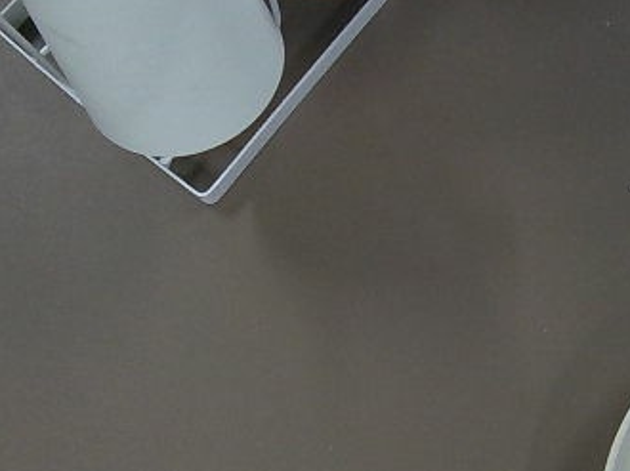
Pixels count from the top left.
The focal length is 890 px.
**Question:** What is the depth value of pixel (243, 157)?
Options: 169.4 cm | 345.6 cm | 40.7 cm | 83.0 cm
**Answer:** 40.7 cm

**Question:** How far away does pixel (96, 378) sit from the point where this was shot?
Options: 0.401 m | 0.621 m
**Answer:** 0.401 m

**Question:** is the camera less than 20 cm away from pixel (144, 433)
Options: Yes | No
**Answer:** No

